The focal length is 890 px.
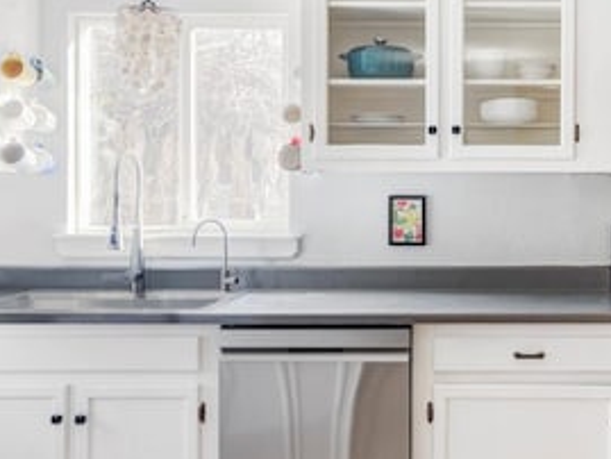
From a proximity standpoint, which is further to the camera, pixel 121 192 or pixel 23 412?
pixel 121 192

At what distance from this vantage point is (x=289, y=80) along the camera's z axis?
3.47m

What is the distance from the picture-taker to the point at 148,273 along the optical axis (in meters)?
3.54

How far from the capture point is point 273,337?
2.86 m

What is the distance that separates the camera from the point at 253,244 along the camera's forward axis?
11.4 feet

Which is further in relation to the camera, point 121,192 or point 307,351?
point 121,192

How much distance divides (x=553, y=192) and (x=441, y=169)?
53 centimetres

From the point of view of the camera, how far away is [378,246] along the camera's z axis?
135 inches

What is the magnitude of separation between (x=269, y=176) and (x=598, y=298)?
1348mm

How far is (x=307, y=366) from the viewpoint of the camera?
283 centimetres

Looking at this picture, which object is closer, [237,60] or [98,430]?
[98,430]

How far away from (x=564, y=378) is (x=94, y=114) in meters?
2.07

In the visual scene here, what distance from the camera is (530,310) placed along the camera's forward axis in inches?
109

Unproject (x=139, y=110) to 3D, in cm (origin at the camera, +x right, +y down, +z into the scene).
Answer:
(-62, -47, 361)

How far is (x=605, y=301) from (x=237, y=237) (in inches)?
55.3

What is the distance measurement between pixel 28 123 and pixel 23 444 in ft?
3.68

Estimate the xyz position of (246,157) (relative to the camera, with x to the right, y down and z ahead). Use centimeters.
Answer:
(-22, -28, 356)

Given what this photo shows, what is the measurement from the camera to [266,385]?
9.37 feet

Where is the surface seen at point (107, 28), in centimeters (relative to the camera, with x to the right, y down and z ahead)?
(-75, -78, 361)

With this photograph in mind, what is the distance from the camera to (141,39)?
3.19m

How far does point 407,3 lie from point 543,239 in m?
1.03
